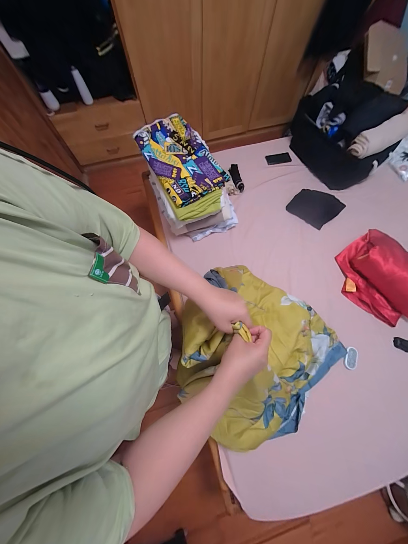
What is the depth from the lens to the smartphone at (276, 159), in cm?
118.8
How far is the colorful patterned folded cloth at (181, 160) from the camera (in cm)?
83.1
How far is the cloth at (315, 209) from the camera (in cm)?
105.8
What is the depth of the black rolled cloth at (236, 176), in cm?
111.7
